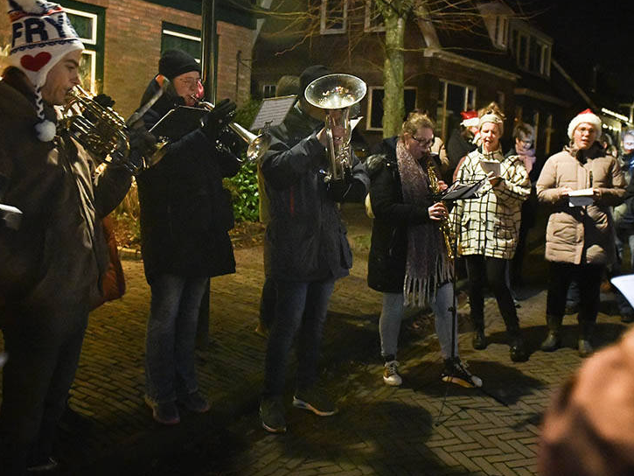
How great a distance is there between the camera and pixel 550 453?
105cm

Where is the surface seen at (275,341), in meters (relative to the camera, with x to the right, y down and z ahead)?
(-0.27, 0.68, 4.67)

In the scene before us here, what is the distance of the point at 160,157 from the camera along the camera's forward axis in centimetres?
427

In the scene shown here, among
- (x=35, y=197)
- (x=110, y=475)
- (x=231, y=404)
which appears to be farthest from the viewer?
(x=231, y=404)

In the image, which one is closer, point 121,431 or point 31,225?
point 31,225

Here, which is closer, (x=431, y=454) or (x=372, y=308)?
(x=431, y=454)

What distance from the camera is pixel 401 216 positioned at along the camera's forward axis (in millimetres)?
5248

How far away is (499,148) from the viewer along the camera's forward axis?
6.69 metres

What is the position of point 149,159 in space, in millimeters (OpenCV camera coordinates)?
(-988, -465, 4245)

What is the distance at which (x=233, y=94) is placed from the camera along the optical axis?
15733mm

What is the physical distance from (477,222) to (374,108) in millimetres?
19835

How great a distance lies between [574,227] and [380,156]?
7.20 ft

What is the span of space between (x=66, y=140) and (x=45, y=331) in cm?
95

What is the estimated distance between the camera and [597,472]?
97 cm

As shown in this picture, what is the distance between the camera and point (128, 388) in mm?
4987

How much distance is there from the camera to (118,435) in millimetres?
4276

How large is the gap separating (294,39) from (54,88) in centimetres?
2486

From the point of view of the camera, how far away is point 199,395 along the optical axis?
476 centimetres

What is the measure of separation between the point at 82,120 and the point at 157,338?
4.74 ft

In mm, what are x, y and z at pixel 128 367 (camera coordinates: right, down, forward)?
(-1400, 969, 5367)

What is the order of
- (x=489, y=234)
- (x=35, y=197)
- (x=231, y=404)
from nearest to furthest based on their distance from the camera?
1. (x=35, y=197)
2. (x=231, y=404)
3. (x=489, y=234)

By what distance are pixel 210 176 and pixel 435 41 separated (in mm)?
21218
